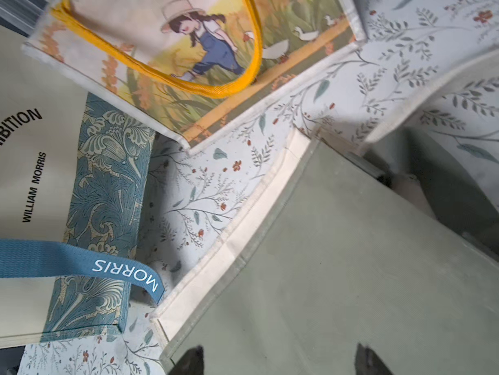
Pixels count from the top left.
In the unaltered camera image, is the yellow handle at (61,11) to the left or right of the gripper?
left
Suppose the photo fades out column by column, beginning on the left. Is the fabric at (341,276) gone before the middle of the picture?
no
